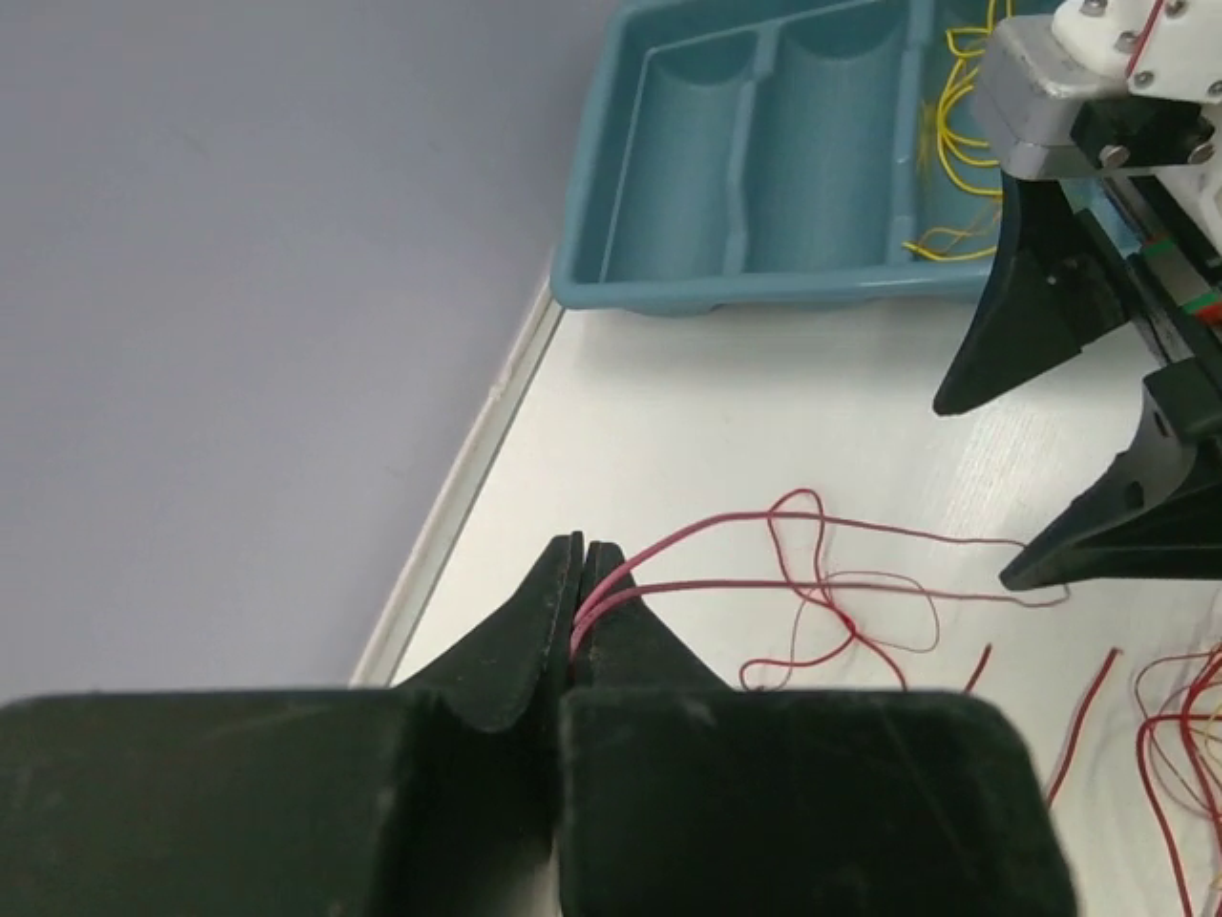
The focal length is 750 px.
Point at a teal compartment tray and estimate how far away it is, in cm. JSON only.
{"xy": [757, 161], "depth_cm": 58.4}
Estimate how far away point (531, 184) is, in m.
0.675
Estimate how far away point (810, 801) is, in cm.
3.1
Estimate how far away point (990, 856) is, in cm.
3.0
